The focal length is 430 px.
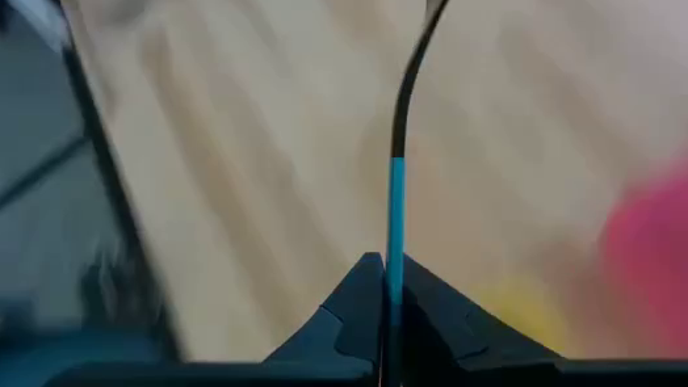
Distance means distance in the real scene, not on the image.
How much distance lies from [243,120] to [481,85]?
0.627ft

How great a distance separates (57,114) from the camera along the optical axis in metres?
0.44

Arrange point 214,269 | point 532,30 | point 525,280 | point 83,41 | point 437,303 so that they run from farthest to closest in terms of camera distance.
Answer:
point 83,41 > point 214,269 > point 532,30 > point 525,280 > point 437,303

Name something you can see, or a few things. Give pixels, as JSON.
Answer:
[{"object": "teal-handled fork", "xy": [394, 218]}]

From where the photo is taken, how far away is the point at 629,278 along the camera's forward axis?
0.784 ft

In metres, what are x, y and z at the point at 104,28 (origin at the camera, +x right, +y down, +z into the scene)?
(-0.251, -0.173, 0.453)

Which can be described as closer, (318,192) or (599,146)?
(599,146)

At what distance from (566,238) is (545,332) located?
0.191 ft

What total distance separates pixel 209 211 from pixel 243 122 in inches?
3.12

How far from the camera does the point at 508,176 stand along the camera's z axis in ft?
0.91

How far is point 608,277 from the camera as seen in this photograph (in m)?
0.24

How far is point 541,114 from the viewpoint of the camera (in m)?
0.28

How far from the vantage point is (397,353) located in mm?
87

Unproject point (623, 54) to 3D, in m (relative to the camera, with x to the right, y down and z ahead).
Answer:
(0.181, -0.090, 0.272)

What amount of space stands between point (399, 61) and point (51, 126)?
36.3 centimetres

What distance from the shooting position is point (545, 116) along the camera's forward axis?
10.97 inches

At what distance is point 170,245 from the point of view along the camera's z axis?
352 mm

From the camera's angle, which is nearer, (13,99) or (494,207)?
(494,207)
